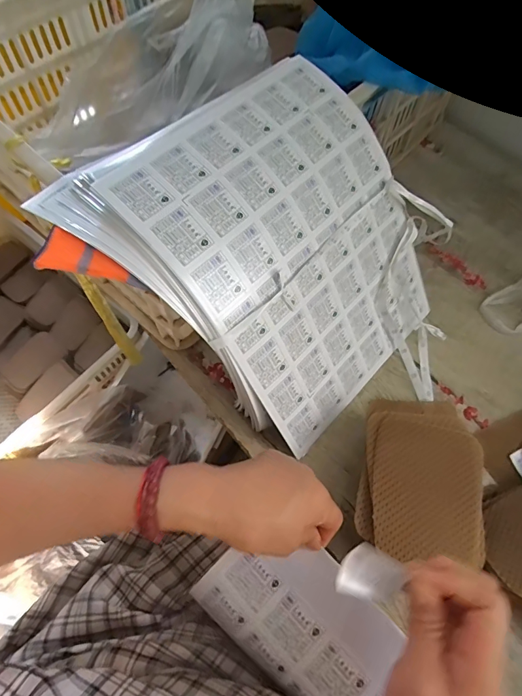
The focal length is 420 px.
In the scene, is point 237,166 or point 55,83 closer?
point 237,166

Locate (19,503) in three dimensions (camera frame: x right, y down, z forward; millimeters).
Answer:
(-166, 107, 291)

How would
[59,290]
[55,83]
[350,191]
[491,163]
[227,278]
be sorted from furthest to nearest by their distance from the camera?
1. [59,290]
2. [491,163]
3. [55,83]
4. [350,191]
5. [227,278]

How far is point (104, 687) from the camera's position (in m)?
0.230

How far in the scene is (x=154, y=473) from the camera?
0.943 ft

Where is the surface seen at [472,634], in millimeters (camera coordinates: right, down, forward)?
(123, 166, 244)

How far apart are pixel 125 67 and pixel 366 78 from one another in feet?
1.205

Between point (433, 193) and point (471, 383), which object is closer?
point (471, 383)

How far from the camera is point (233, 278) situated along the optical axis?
0.344 metres

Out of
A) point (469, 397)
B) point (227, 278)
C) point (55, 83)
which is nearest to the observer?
point (227, 278)

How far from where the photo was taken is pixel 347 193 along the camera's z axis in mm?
404

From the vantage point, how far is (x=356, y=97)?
44.5cm

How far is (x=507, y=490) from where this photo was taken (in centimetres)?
42.2

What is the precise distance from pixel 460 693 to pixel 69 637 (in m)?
0.327

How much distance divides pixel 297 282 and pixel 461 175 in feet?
1.447

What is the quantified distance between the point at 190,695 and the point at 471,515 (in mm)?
262

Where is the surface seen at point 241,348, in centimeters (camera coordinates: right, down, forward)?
(-1.6, 0.0, 36.0)

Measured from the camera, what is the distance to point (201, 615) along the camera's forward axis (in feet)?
1.267

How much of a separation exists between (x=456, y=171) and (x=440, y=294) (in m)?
0.239

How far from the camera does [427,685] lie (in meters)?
0.236

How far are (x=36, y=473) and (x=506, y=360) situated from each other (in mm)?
509

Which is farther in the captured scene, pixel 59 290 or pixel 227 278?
pixel 59 290

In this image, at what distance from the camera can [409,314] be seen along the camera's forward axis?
0.501 metres
